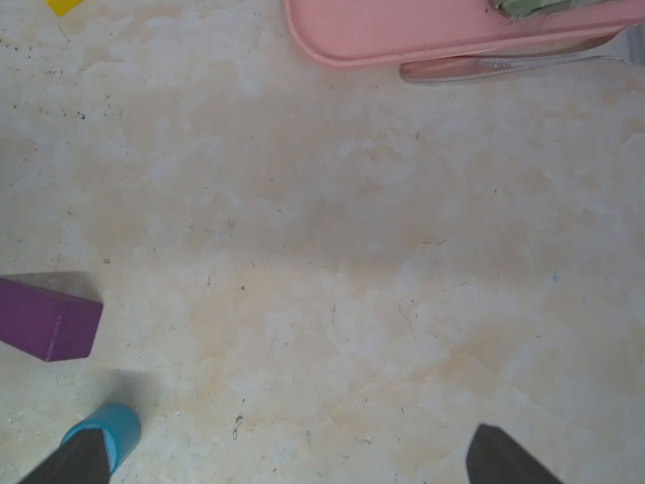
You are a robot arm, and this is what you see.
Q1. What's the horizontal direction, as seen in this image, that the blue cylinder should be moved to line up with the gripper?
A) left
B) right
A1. B

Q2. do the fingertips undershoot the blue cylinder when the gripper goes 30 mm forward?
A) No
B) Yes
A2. B

